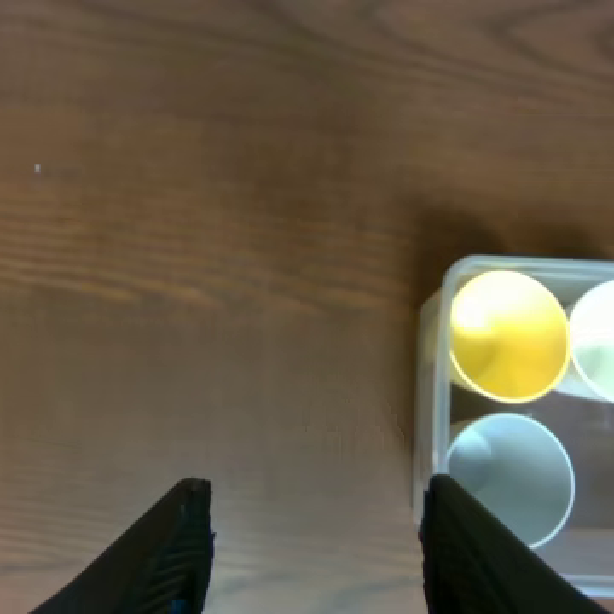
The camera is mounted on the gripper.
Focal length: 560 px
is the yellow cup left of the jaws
No
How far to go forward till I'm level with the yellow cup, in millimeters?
About 253 mm
